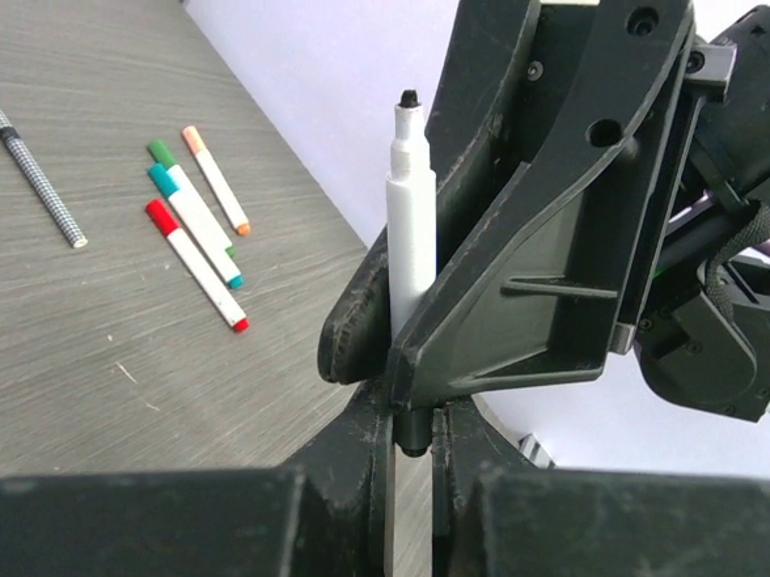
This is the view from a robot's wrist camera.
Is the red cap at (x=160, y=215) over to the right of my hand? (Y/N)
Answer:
N
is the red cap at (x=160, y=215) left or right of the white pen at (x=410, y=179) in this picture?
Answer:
left
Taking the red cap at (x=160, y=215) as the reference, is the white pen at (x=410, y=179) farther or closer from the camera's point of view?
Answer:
closer
